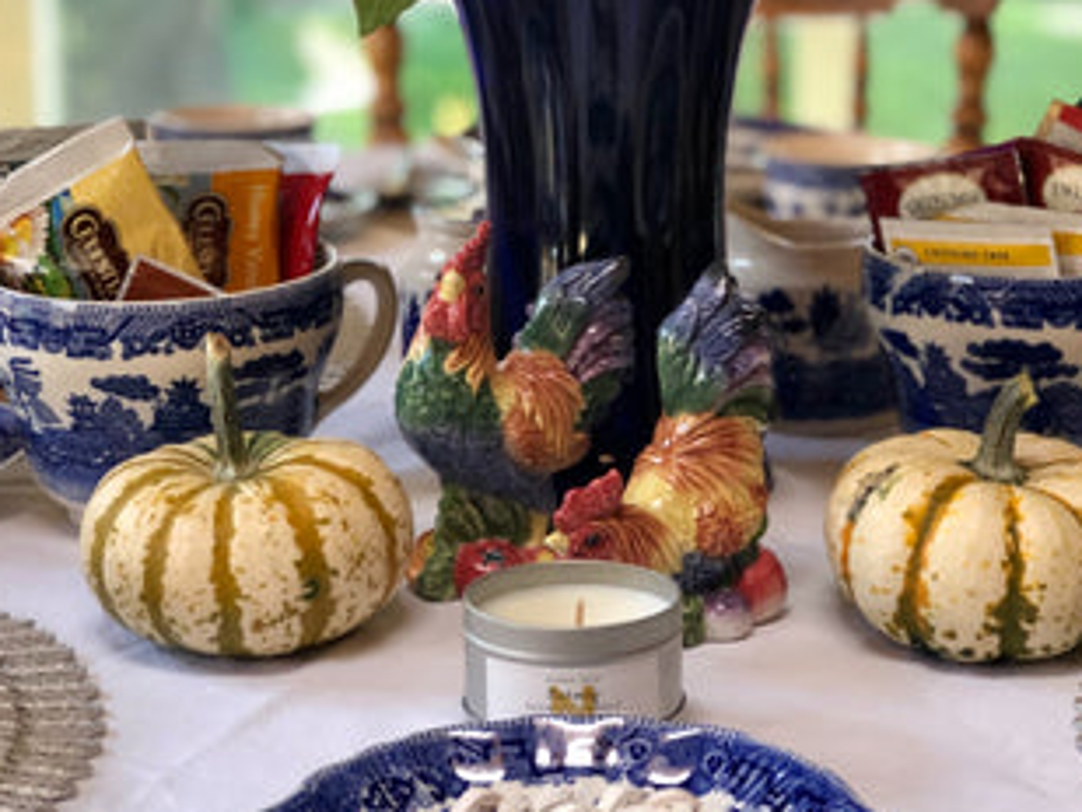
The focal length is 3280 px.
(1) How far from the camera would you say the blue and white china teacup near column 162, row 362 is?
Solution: 1155 millimeters or so.
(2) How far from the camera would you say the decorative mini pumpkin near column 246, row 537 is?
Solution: 1058 millimeters or so.
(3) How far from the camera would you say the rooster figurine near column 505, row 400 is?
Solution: 1114 millimeters or so.
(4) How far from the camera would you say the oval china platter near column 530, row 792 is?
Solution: 943 millimeters or so.
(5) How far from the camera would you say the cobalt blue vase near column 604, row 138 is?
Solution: 1164 millimeters or so.
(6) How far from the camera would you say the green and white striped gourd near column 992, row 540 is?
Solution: 1053 millimeters or so.
